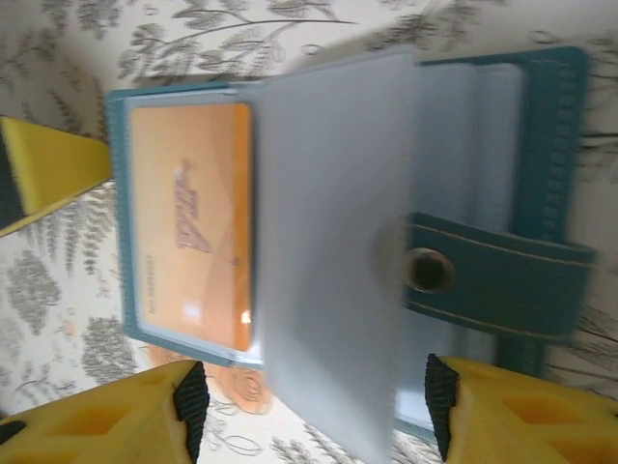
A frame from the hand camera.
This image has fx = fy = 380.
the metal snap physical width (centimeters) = 1.1
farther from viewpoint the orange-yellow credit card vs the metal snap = orange-yellow credit card
